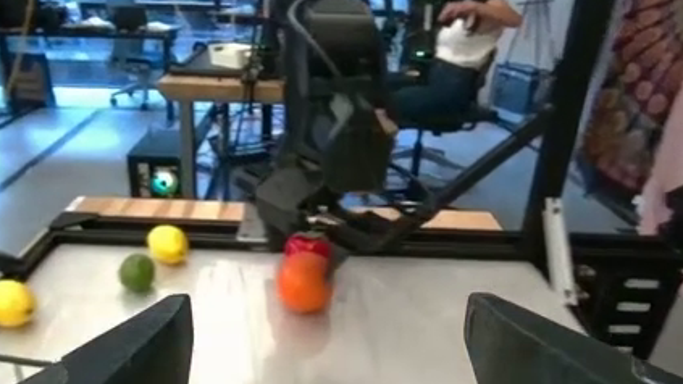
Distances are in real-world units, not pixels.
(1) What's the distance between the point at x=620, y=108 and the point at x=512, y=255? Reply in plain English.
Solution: Somewhere around 3.073m.
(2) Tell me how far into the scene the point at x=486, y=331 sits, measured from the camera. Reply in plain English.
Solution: Close to 0.099m.
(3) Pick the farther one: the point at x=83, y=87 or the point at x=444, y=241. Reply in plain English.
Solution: The point at x=83, y=87 is the more distant one.
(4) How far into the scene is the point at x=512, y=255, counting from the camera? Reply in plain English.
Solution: Estimated at 0.830m.
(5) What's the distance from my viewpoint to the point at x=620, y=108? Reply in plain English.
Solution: The depth is 3.472m.
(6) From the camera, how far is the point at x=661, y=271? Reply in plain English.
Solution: About 0.853m.
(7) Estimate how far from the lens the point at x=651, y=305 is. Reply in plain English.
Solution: Roughly 0.871m.
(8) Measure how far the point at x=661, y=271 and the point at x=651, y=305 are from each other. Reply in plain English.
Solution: That's roughly 0.060m.
